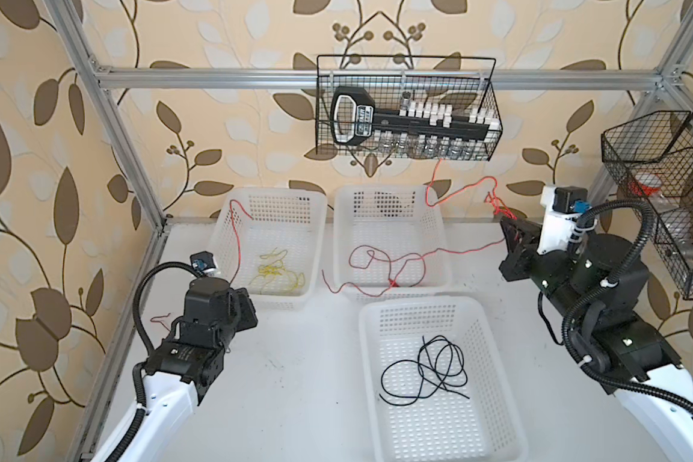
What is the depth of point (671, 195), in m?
0.84
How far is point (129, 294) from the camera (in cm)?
113.7
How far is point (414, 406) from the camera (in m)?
0.90
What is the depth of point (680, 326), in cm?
90.9
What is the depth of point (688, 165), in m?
0.83
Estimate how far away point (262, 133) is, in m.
1.05
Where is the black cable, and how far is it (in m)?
(438, 366), 0.930 m
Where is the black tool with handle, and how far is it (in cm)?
(355, 119), 85.3 cm
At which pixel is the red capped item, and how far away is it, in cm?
(645, 184), 81.6 cm
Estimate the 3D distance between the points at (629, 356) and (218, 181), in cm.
98.8
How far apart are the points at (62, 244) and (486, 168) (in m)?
0.97
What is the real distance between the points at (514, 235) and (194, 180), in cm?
83.1
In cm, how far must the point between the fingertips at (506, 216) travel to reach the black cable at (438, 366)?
38.2
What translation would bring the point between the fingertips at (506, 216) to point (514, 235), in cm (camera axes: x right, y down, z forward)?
0.5, 3.1, -1.5
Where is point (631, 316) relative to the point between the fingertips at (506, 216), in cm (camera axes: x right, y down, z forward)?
9.4, 13.7, -15.1
